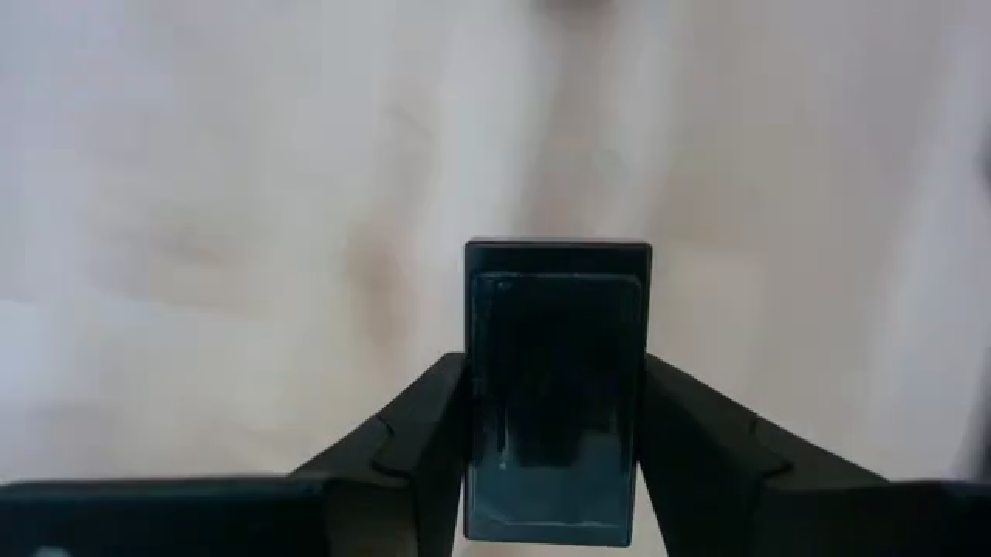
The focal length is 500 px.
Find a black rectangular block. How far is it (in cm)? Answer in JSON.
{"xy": [555, 293], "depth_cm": 9.3}
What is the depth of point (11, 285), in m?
0.20
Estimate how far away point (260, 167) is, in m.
0.18
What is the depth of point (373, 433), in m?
0.07
